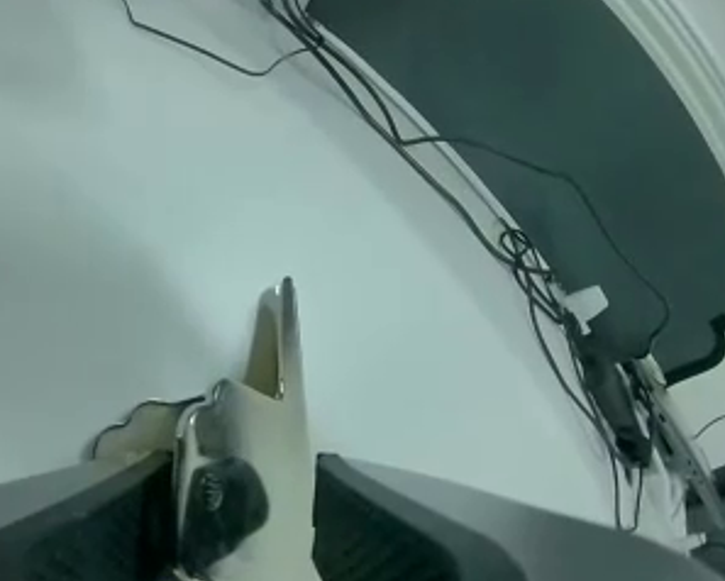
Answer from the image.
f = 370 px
Now determine: the surface at <462, 133> or the surface at <518, 23>, which is farther from the camera? The surface at <462, 133>
Give the depth of the surface at <472, 469> relative to the camera. 0.219 meters
I'm checking: the surface at <142, 340> further than 0.08 meters from the camera? Return a boolean. True
I need to know which is nearer the camera, the surface at <467, 294> or the surface at <247, 79>. The surface at <247, 79>
At what distance from the camera does the surface at <208, 360> appear? 0.132 meters
how far apart the surface at <142, 340> and the surface at <247, 79> 0.236 meters
